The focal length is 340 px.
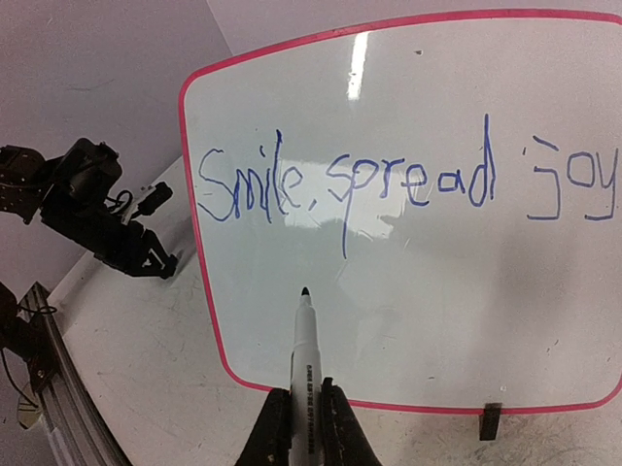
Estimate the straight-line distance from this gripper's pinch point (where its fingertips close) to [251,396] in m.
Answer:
0.250

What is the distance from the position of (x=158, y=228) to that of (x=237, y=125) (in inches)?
16.77

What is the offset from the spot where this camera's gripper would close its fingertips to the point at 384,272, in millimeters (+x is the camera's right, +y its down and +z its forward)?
(48, -27, 112)

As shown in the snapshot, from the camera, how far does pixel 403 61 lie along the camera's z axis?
160mm

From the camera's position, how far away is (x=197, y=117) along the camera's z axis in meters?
0.242

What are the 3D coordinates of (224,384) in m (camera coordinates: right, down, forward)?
(-0.086, 0.162, 0.328)

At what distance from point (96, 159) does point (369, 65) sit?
1.018 feet

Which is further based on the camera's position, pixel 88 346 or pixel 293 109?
pixel 88 346

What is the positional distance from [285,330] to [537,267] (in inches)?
7.29

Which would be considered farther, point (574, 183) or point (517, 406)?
point (517, 406)

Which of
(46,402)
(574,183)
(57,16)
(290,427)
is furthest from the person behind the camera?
(57,16)

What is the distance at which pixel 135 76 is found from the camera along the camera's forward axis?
2.132ft

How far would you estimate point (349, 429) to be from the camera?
0.069 meters

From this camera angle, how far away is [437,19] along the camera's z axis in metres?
0.144

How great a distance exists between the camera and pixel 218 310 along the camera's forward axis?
0.907 ft

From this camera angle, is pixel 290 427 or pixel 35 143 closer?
pixel 290 427

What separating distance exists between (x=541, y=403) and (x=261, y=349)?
0.759ft

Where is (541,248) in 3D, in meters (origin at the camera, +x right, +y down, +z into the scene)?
(0.140, 0.008, 0.163)

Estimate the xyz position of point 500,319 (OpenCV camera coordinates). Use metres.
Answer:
(0.126, 0.055, 0.186)

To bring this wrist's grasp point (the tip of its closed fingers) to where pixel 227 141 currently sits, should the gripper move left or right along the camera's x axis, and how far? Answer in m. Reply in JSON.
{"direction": "left", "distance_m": 0.058}

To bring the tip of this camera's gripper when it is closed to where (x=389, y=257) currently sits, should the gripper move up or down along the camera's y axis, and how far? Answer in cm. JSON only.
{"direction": "up", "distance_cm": 3.7}

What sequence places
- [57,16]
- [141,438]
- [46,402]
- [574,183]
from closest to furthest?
1. [574,183]
2. [141,438]
3. [46,402]
4. [57,16]

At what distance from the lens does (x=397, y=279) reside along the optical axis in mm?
204

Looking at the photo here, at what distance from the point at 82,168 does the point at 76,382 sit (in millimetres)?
318

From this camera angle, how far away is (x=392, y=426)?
0.814 feet

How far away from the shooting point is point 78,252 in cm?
64.5

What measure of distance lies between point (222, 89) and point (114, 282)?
1.463 ft
